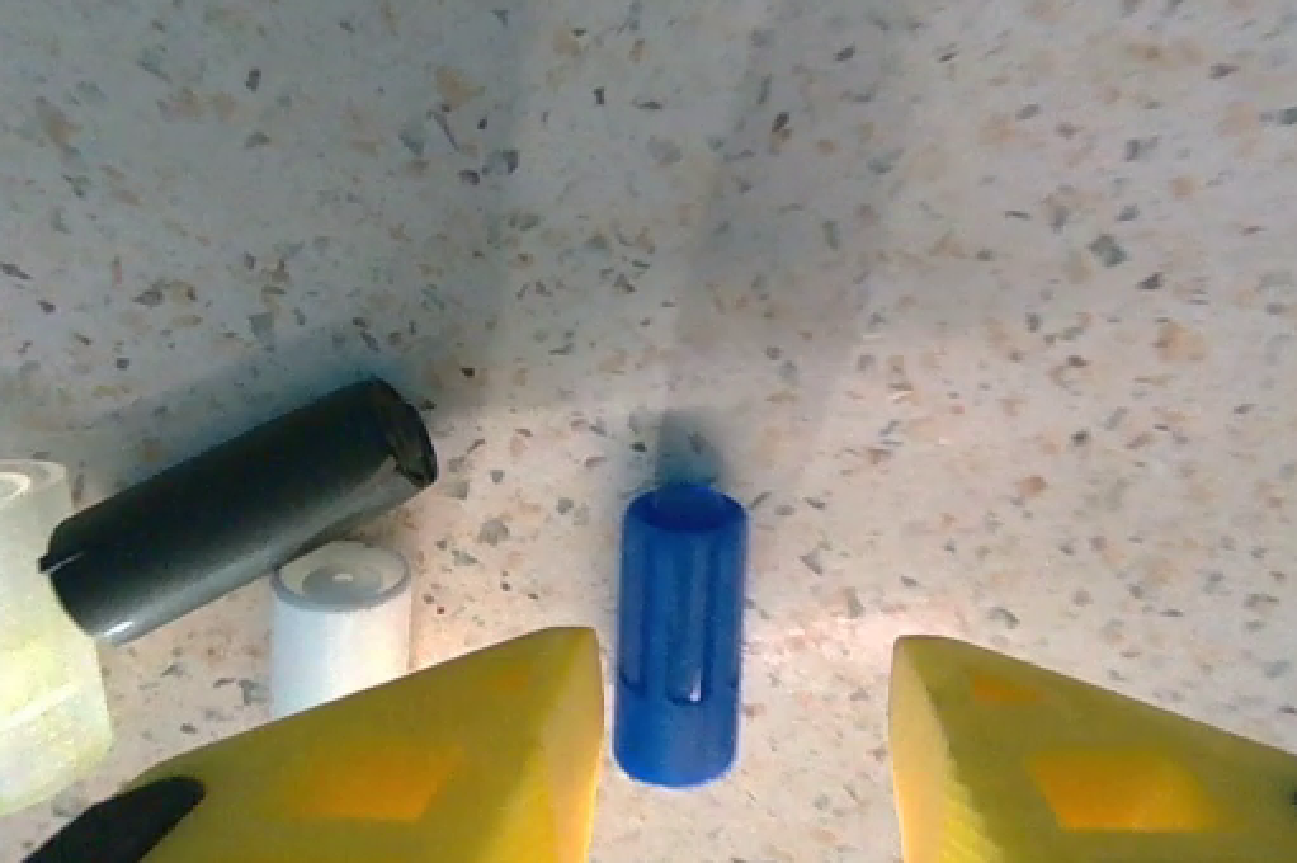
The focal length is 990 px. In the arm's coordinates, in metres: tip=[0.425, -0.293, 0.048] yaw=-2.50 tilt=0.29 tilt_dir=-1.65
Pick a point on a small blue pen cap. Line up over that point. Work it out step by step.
Small blue pen cap: pixel (684, 579)
Where the gripper would land: (709, 575)
Error right in the picture ≈ -0.003 m
Error up in the picture ≈ 0.000 m
Picture right, in the arm's axes = (cos(yaw), sin(yaw)) = (cos(-2.50), sin(-2.50)) = (-0.801, -0.598)
Picture up, in the arm's axes = (-sin(yaw), cos(yaw)) = (0.598, -0.801)
Move = error right × picture right + error up × picture up = -0.003 × (-0.801, -0.598) + 0.000 × (0.598, -0.801) = (0.002, 0.002) m
New position = tip + move = (0.425, -0.293) + (0.002, 0.002) = (0.427, -0.291) m
Distance to move = √(0.002² + 0.002²) = 0.003 m
Lined up to begin with (within 0.02 m)? 0.003 < 0.02, so yes
